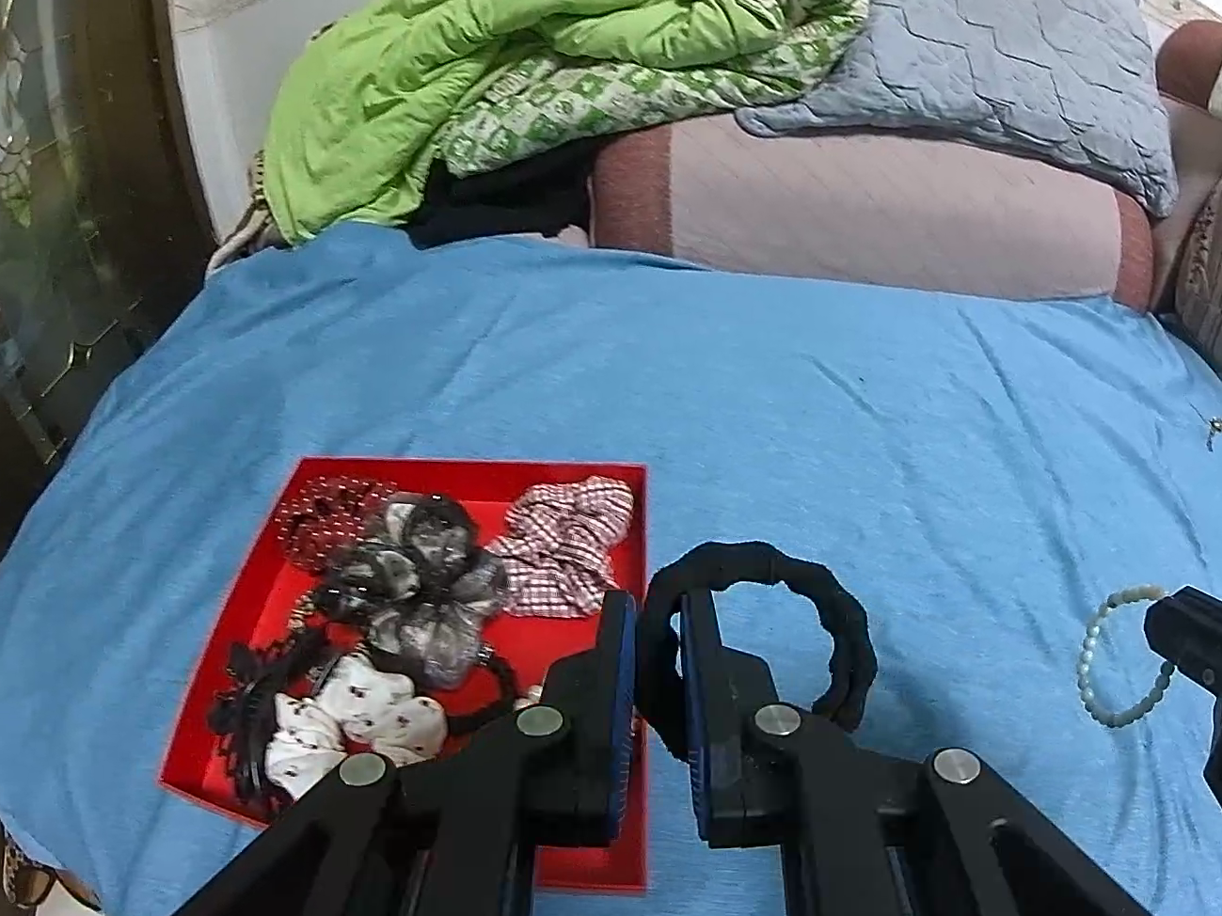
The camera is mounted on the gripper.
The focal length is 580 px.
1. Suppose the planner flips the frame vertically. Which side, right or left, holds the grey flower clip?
left
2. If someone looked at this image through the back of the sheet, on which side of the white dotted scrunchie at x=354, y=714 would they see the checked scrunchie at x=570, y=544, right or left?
left
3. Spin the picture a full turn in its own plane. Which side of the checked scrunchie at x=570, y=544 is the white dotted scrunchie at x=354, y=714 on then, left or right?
left
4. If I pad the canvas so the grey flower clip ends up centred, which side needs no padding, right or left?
right
